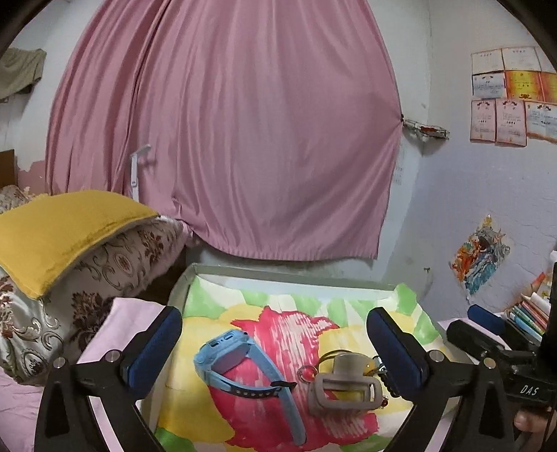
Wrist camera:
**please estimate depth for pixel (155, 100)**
1013 mm

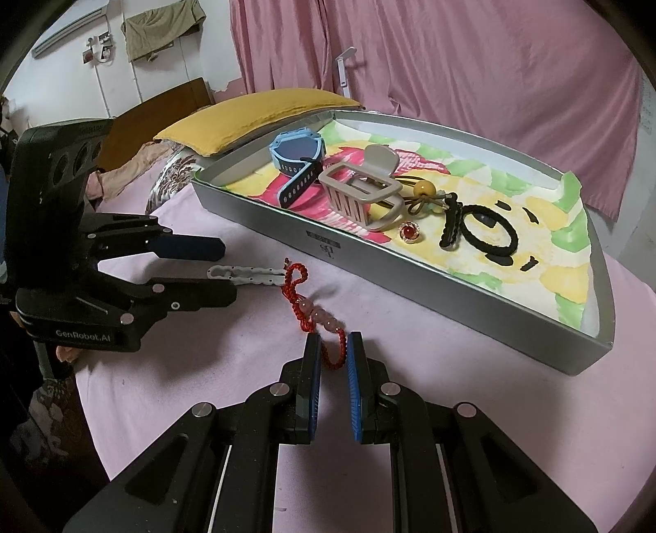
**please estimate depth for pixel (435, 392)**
106 mm

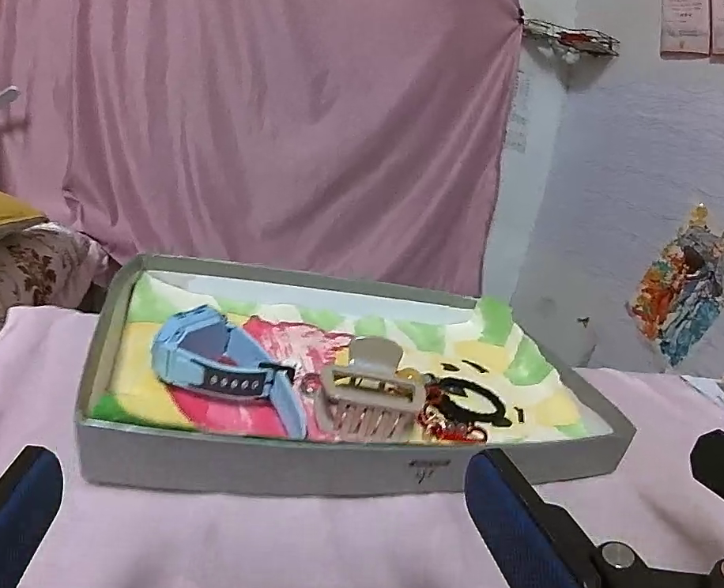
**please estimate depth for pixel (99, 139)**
1162 mm

